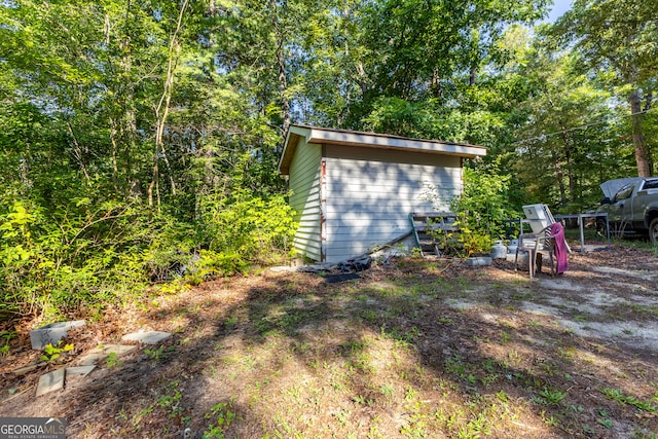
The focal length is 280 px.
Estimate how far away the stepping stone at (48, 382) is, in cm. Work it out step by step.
Edge pixels: (35, 396), (64, 369)
True size ≈ 27.3 cm
Size in the image = sqrt((64 - 35)^2 + (396 - 369)^2) = 40 px
Depth = focal length * true size / size in the image = 280 * 27.3 / 40 = 191.1 cm
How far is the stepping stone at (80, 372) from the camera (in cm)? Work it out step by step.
Edge pixels: (65, 371), (94, 368)
True size ≈ 22.0 cm
Size in the image = sqrt((94 - 65)^2 + (371 - 368)^2) = 29 px
Depth = focal length * true size / size in the image = 280 * 22.0 / 29 = 212.4 cm
